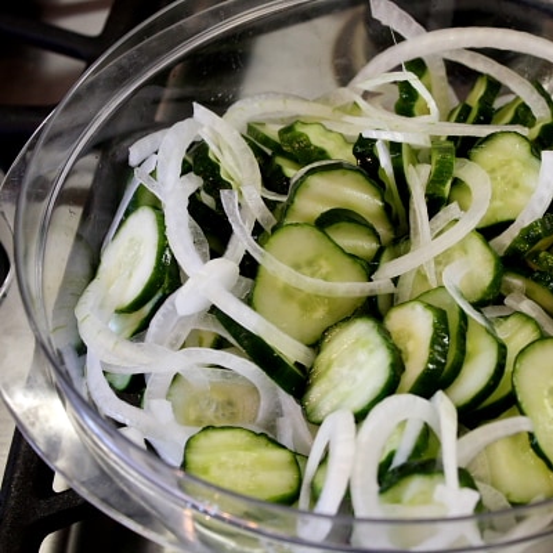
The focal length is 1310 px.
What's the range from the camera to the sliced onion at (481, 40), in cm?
About 49.3 centimetres.

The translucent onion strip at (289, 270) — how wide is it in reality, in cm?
About 0.5 centimetres.

